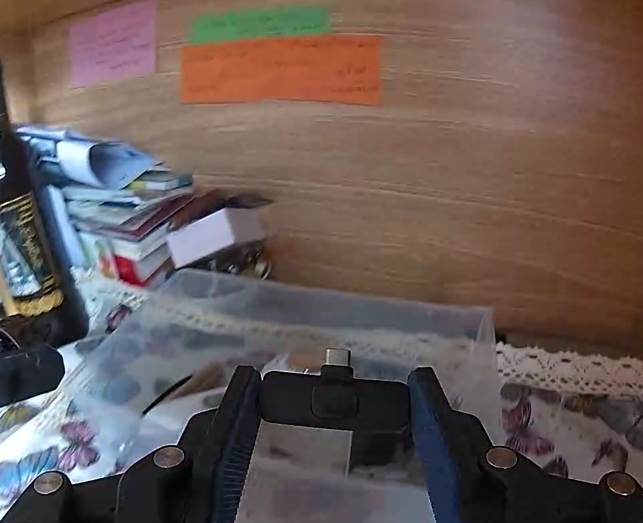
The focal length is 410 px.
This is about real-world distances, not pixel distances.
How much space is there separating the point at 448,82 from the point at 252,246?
9.66 inches

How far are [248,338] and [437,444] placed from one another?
296mm

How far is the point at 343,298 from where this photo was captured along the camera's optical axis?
308mm

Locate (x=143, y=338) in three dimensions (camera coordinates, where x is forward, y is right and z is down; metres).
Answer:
(0.357, -0.167, 0.071)

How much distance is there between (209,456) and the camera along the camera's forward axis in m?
0.078

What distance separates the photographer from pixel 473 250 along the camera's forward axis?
0.375 meters

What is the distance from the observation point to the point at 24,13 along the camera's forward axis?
285mm

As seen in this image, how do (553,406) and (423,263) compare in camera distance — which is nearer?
(553,406)

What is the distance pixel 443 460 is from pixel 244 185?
377mm

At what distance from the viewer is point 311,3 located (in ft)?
1.029

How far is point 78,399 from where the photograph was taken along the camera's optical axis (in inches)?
11.39

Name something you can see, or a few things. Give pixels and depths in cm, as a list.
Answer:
- small black adapter [333,405]: 12.0 cm

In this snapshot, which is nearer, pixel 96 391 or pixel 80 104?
pixel 96 391

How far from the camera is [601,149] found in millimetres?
290

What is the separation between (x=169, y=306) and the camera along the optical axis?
0.365m

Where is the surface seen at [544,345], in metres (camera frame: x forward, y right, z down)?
(0.364, 0.223, 0.082)

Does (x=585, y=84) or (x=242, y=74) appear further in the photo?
(x=242, y=74)

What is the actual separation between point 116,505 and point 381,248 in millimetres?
361
